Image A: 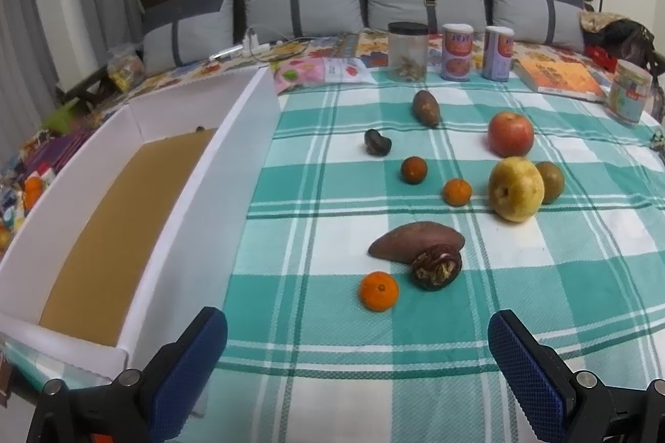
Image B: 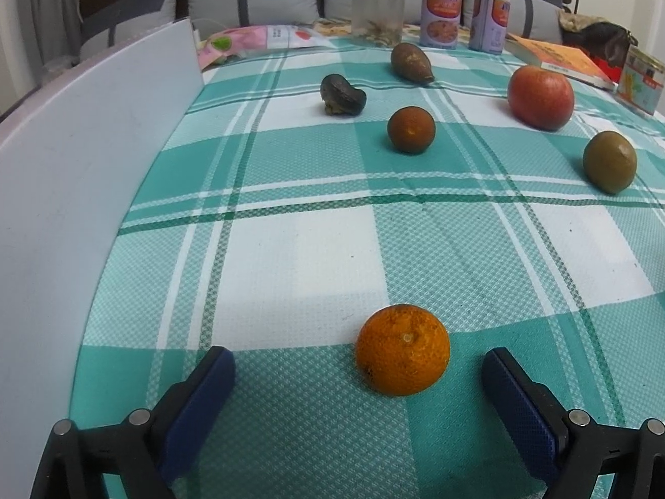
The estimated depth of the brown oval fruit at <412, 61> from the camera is 0.271 m.
